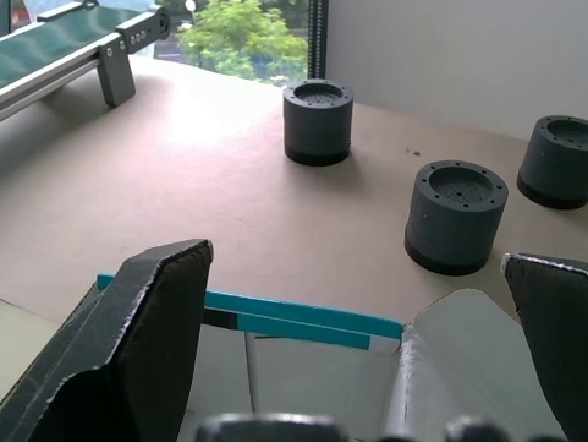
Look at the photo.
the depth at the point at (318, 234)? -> The point at (318, 234) sits 15.8 in from the camera.
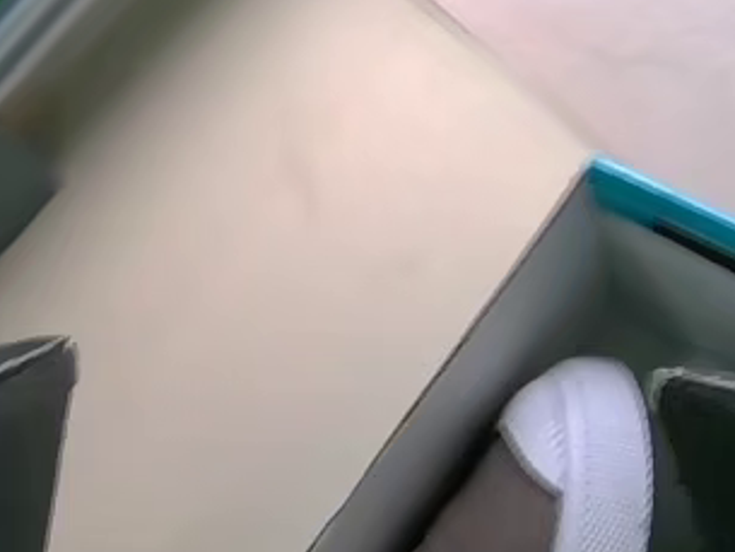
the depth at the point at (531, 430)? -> The point at (531, 430) sits 9.5 in from the camera.
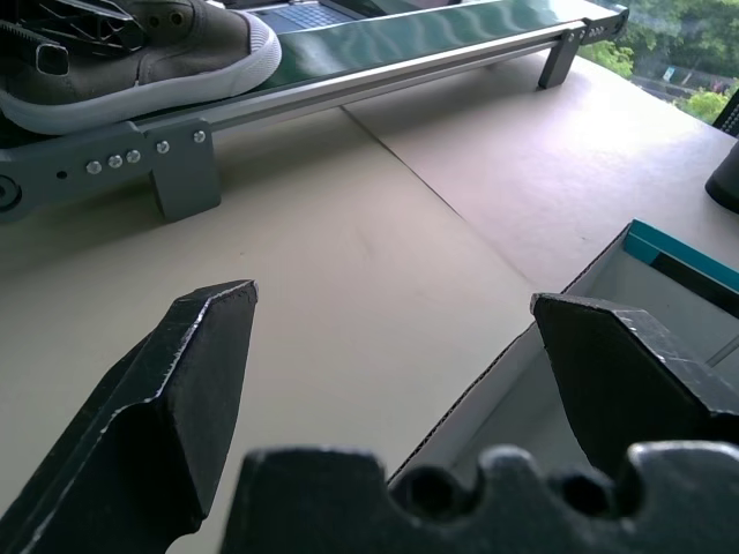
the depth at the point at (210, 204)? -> The point at (210, 204) sits 11.8 in from the camera.
